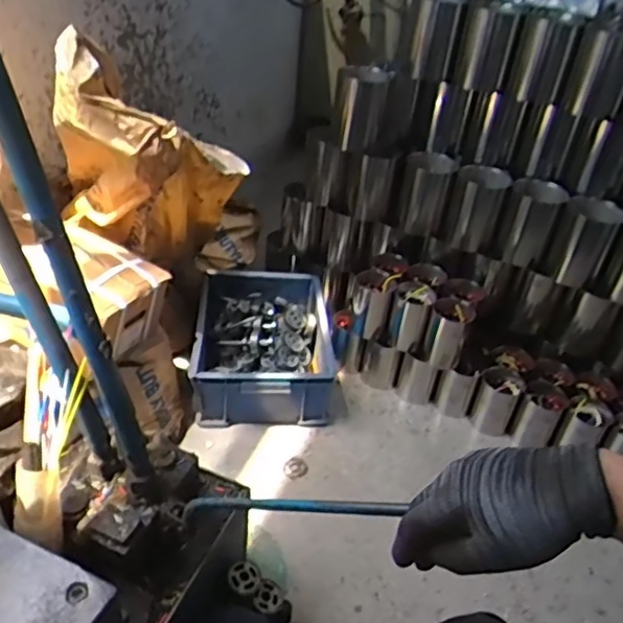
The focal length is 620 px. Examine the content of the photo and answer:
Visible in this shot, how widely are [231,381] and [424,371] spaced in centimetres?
41.3

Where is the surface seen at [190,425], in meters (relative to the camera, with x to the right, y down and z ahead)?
(-0.251, 0.238, 1.280)

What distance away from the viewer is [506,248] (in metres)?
1.306

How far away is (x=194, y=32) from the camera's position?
1.691 meters

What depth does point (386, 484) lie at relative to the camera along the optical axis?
48.26 inches

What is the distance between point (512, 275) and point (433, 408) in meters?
0.340

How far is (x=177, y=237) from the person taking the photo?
1.267 metres

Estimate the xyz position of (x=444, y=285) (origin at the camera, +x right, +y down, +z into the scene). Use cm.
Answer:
(28.6, -5.5, 132.2)

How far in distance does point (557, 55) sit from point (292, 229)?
706 millimetres

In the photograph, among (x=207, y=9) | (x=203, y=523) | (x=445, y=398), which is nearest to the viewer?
(x=203, y=523)

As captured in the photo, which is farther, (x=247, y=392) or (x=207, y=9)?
(x=207, y=9)

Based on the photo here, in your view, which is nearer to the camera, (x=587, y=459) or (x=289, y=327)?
(x=587, y=459)

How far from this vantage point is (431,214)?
135.2 centimetres

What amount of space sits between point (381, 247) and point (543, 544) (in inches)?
42.35

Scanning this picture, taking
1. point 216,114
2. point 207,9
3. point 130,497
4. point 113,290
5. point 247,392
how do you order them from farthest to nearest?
point 216,114 > point 207,9 > point 247,392 > point 113,290 > point 130,497

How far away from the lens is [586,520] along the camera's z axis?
0.397 metres

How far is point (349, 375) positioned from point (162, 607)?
0.780 meters

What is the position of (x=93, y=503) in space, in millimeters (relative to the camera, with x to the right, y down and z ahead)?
(-257, 226, 728)

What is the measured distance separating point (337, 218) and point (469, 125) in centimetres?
36.0

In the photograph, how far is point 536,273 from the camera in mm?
1303

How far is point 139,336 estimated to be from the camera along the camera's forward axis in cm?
113.4

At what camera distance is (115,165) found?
1.115 metres
